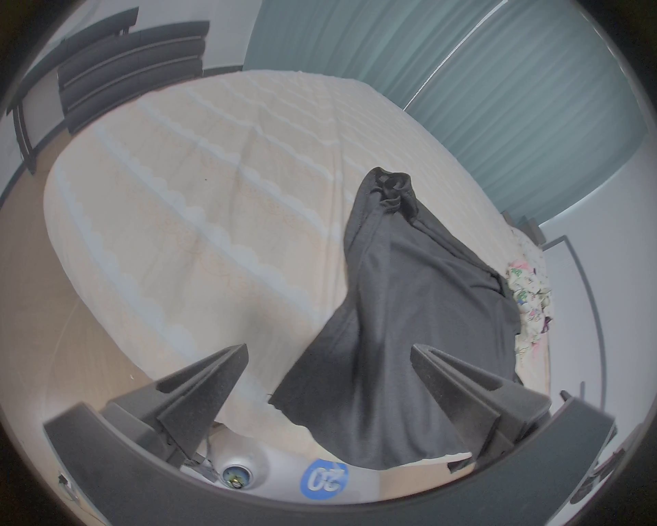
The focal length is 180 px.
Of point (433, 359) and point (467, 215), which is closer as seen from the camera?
point (433, 359)

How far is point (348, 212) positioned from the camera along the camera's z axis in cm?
20.3

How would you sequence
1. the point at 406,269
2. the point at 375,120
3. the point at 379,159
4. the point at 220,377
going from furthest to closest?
the point at 375,120, the point at 379,159, the point at 406,269, the point at 220,377

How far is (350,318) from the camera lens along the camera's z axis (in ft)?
0.45

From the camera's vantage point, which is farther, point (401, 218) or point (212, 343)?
point (401, 218)

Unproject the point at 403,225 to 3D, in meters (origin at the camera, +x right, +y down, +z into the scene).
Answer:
(0.107, -0.053, 0.236)

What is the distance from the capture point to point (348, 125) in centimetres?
32.6

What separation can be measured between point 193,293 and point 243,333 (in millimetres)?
46

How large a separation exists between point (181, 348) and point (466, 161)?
74.21 inches

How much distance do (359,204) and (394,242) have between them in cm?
6.4

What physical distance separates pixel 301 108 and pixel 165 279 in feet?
1.23

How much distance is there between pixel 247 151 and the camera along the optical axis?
177 mm

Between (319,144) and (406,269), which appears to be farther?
(319,144)

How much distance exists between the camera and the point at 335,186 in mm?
210

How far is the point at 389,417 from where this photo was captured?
11.9 cm

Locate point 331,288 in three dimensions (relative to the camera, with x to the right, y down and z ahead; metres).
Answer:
(0.003, 0.022, 0.156)

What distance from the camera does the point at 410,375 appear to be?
0.487 ft

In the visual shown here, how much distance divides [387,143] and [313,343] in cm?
45.5

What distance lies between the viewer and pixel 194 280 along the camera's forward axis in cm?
11.0

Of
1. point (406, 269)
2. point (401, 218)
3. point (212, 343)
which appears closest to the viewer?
point (212, 343)

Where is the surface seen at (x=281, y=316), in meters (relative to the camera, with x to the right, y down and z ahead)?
(-0.035, 0.040, 0.129)

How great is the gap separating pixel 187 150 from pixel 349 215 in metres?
0.20

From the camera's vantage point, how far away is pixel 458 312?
8.82 inches
